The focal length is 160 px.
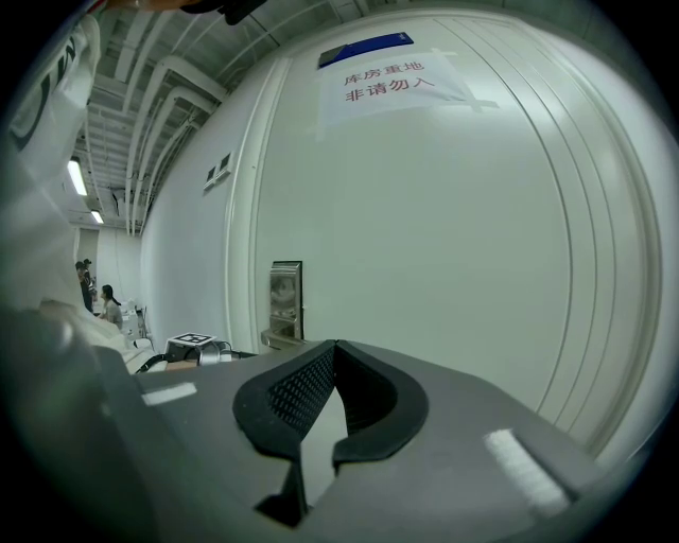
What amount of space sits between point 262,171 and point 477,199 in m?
0.425

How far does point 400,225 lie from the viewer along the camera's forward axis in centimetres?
20.6

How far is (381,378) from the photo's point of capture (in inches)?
2.59

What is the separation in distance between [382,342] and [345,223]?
7.27 inches

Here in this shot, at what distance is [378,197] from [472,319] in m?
0.211

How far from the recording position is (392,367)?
0.071m

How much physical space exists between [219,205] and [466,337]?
66.3 centimetres

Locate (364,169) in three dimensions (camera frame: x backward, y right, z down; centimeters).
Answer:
(-22.7, 4.1, -15.4)

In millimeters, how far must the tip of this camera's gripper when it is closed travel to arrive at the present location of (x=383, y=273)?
137

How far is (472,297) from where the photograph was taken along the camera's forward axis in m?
0.167

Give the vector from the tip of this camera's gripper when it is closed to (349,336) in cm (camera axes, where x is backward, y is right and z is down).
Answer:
(-12.8, 2.4, 5.4)

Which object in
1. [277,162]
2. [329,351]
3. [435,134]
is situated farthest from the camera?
[277,162]

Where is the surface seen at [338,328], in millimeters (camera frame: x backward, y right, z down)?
(-242, 1, 96)

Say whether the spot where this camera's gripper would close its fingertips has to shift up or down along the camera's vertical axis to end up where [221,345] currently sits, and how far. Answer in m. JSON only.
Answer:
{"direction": "down", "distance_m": 0.076}

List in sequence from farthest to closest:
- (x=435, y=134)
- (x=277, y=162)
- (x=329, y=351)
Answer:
(x=277, y=162), (x=435, y=134), (x=329, y=351)

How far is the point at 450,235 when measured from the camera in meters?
0.180

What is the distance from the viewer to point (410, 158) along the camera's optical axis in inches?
7.79

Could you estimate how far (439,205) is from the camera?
0.604ft

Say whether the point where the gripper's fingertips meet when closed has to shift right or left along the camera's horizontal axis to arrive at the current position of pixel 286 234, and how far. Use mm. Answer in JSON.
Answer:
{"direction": "left", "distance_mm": 88}

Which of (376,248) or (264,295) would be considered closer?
(376,248)

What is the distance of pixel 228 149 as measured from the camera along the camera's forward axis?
42.3 cm

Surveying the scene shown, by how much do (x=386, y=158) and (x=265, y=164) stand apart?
0.920 ft

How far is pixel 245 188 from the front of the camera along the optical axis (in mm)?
337

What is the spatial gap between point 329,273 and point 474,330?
0.222m

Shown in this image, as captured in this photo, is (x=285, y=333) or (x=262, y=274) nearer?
(x=285, y=333)

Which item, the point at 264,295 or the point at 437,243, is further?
the point at 264,295

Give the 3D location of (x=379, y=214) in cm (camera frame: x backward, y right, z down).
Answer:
(-21.8, 5.8, -7.5)
